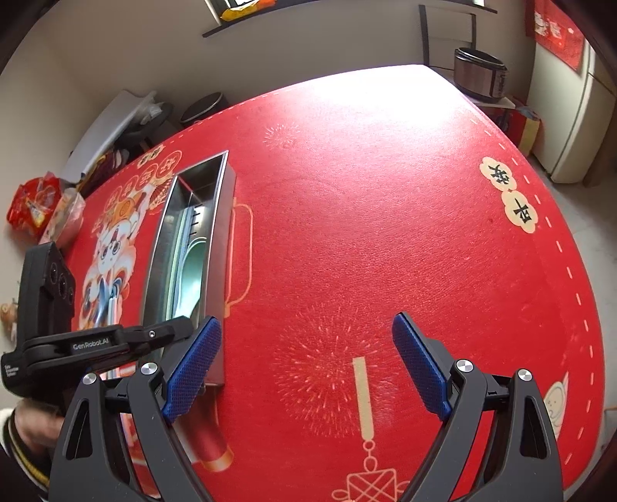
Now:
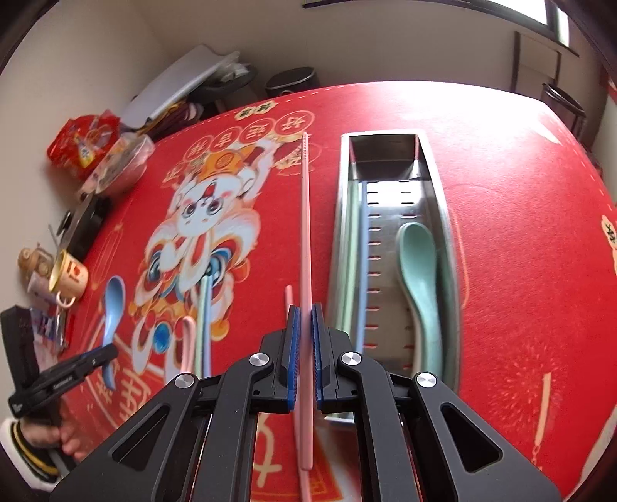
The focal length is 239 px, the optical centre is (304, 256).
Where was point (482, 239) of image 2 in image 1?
[274, 230]
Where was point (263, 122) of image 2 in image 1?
[151, 168]
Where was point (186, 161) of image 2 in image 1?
[105, 212]
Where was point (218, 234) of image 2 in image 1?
[116, 269]
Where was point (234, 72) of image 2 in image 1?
[149, 114]
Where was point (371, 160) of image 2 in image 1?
[206, 185]
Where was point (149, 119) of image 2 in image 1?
[82, 174]
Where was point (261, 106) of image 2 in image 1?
[154, 151]
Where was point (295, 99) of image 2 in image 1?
[176, 140]
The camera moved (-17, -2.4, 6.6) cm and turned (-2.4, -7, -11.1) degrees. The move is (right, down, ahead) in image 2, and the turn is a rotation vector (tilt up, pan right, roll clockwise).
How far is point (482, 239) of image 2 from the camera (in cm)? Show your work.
In image 1: (274, 230)
Lens distortion: too large to triangulate
Depth ≈ 18.7 cm
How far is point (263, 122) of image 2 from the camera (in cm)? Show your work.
In image 1: (151, 168)
Lens distortion: too large to triangulate
Depth ≈ 40.1 cm
